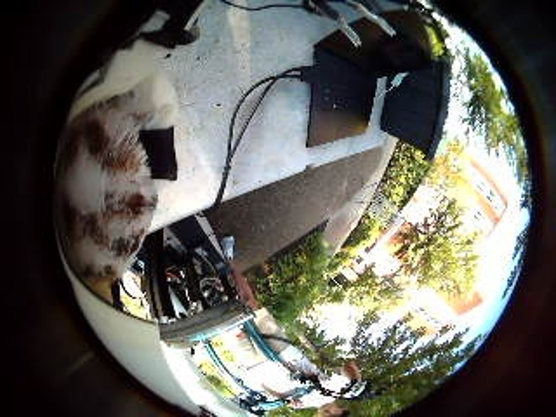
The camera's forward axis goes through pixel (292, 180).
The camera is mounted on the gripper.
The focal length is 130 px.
range to the spot at pixel (x=204, y=138) = 17.5 cm
camera range to the spot at pixel (x=294, y=131) = 27.9 cm
the spot at pixel (x=256, y=278) depth value = 160.0 cm
Distance (the spot at pixel (x=178, y=165), the spot at pixel (x=261, y=212)) = 95.1 cm
the spot at pixel (x=362, y=228) minus the spot at pixel (x=308, y=165) depth = 417.4 cm
straight-line distance the spot at pixel (x=294, y=131) to the spot at pixel (x=362, y=228) = 532.9 cm
depth of the spot at pixel (x=178, y=165) = 16.9 cm
